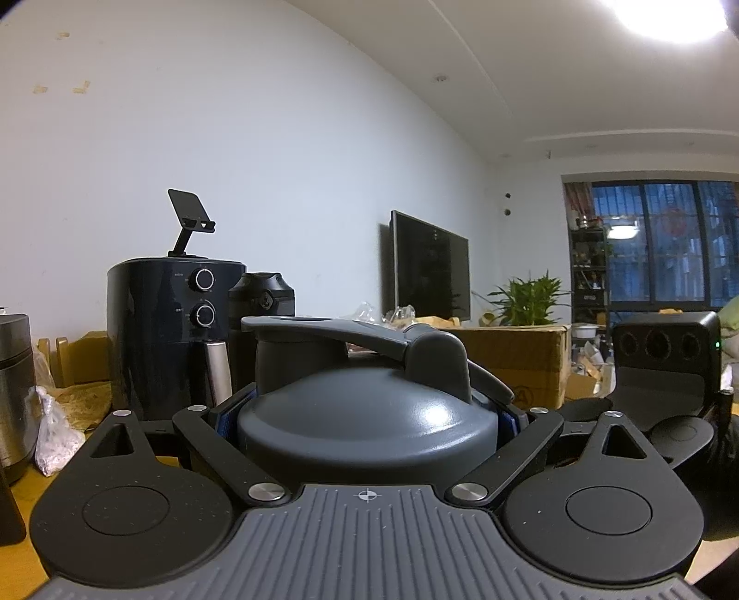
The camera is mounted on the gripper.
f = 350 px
Seen from the camera, the point at (115, 249) lies at a depth of 0.72 m.
The camera is separated from the point at (422, 90) by 1.88 m.
Looking through the camera, the point at (480, 329) is about 0.50 m away.
Looking at the point at (453, 300) and the point at (475, 139), the one further back is the point at (475, 139).
The depth of the point at (254, 74) is 1.02 m.
The point at (620, 243) lies at roughly 2.69 m from the camera.
In the real scene, the point at (422, 90) and the point at (480, 329) are separated by 2.02 m, point to point.
